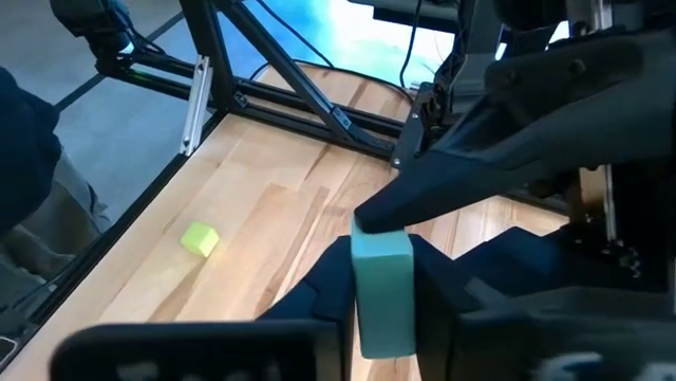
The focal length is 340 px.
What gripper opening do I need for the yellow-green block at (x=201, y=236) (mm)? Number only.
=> 39
